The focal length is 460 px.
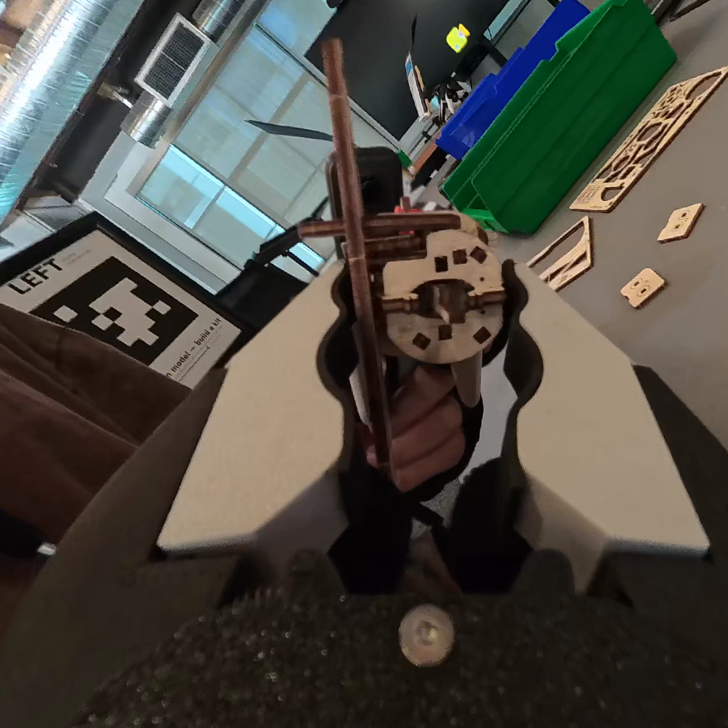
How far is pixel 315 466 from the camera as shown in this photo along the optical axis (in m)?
0.077

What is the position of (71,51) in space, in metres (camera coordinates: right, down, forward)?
(-1.743, -1.942, 2.958)

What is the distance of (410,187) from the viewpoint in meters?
2.023

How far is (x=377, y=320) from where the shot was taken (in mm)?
127

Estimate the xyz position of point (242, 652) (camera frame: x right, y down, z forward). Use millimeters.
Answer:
(-12, 29, 55)

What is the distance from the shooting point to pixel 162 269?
2.627 feet

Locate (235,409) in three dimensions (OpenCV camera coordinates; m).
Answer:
(-0.022, 0.007, 0.089)

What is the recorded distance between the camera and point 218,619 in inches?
2.28

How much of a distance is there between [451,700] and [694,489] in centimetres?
4.6

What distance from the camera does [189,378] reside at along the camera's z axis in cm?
74.2

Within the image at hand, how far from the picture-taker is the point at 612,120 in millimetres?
476

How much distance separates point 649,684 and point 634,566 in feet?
0.050

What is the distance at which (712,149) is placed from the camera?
30.2 cm

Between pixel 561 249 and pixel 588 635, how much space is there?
0.448 meters

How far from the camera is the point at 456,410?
24.0 cm
